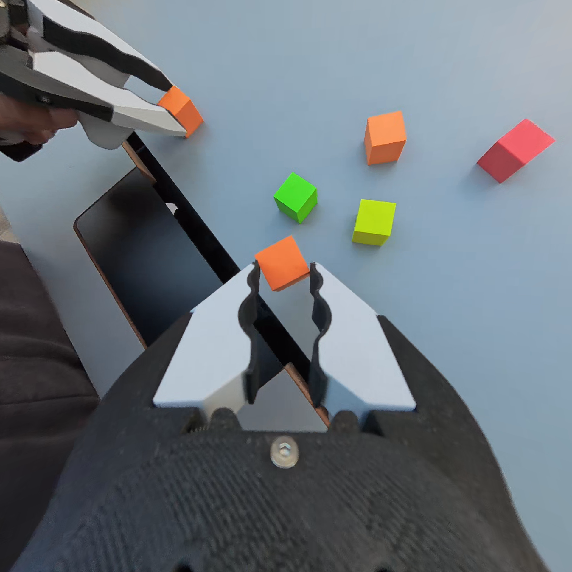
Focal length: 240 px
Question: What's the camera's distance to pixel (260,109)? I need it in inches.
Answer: 9.3 in

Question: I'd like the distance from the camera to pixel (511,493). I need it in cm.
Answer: 16.1 cm

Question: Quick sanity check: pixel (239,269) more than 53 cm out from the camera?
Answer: no

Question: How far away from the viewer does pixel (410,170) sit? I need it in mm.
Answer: 204 mm

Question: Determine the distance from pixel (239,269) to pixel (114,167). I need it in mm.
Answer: 184 mm

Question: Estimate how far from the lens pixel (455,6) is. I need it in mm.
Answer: 215 mm

